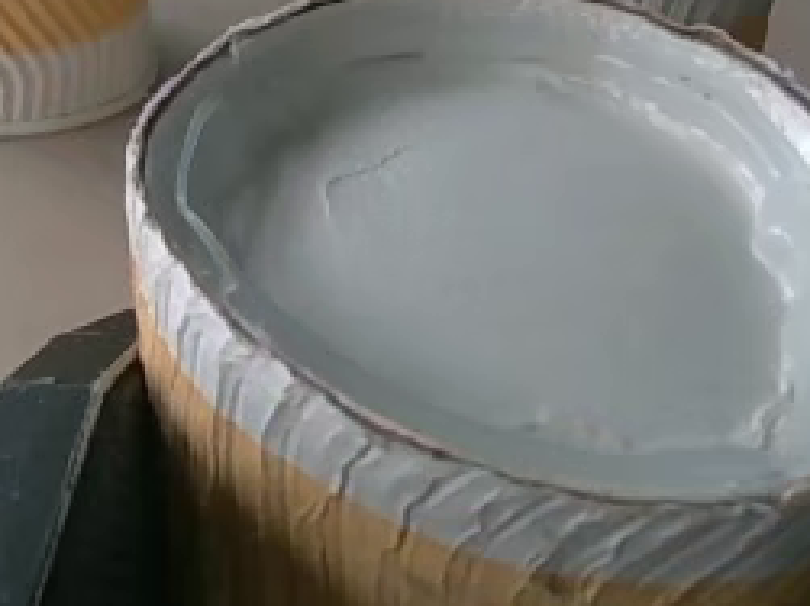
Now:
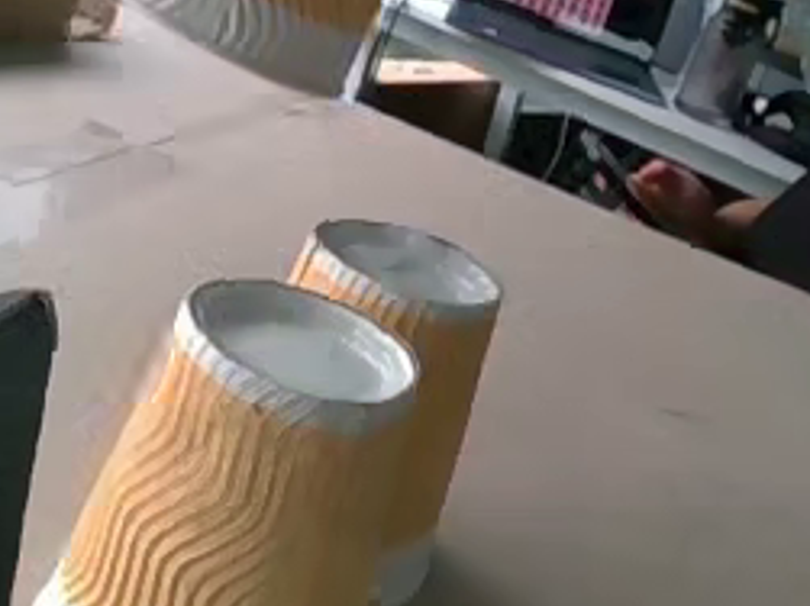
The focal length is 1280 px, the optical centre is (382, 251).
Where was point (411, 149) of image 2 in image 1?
out of view
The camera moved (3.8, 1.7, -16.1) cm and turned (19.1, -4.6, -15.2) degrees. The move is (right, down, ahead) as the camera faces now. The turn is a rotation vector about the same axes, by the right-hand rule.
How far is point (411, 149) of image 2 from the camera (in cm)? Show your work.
Match in image 1: out of view, so can't triangulate
Depth ~ 81.2 cm
